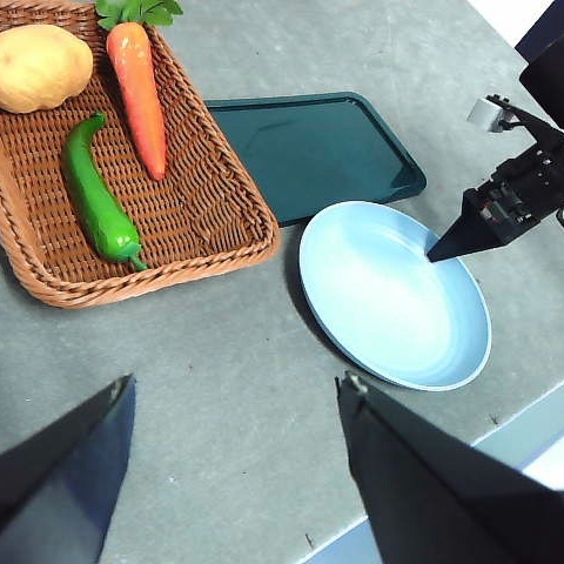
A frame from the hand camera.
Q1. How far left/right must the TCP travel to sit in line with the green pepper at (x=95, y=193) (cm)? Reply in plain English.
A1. I need to move sideways to line up with the green pepper at (x=95, y=193), and the move is 11 cm left.

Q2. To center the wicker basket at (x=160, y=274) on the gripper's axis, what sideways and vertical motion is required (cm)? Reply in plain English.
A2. The alignment correction needed for the wicker basket at (x=160, y=274) in the gripper's own frame is 5 cm left and 5 cm down.

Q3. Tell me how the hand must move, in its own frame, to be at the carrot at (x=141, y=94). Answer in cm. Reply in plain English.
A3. In the end effector's own frame, reaching the carrot at (x=141, y=94) takes a move of 8 cm left, 6 cm up and 37 cm forward.

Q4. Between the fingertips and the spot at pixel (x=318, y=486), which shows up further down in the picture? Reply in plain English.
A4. The spot at pixel (x=318, y=486) is further down in the picture.

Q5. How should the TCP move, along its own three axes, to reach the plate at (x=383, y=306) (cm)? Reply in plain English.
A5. The hand-frame displacement from the fingertips to the plate at (x=383, y=306) is 13 cm right, 12 cm down and 35 cm forward.

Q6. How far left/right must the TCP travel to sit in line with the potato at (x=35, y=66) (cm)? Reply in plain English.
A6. I need to move sideways to line up with the potato at (x=35, y=66), and the move is 16 cm left.

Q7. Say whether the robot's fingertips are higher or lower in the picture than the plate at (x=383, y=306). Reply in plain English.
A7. In the picture, the robot's fingertips appear lower than the plate at (x=383, y=306).

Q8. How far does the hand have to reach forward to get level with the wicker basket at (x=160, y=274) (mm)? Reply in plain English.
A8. To be level with the wicker basket at (x=160, y=274), the gripper must still advance 222 mm.

